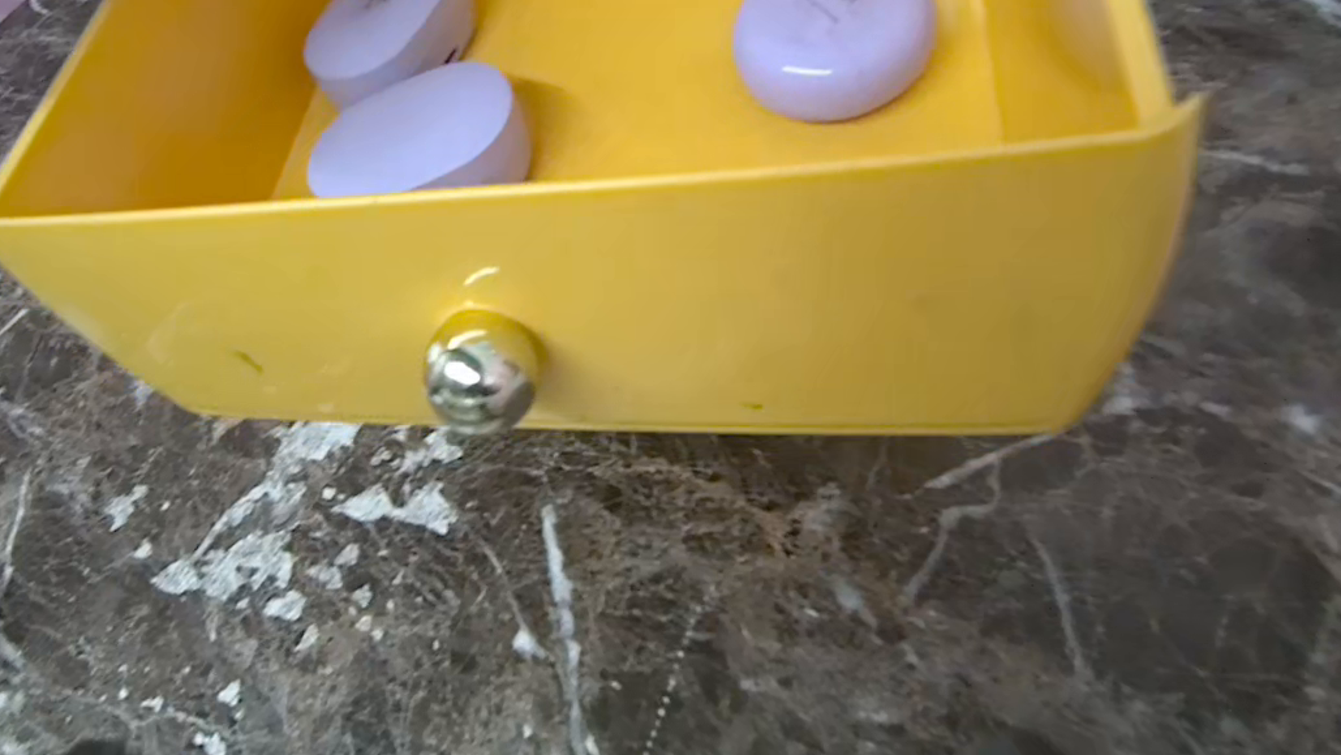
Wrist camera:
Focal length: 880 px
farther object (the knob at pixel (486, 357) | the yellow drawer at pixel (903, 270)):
The knob
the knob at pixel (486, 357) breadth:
2.1 cm
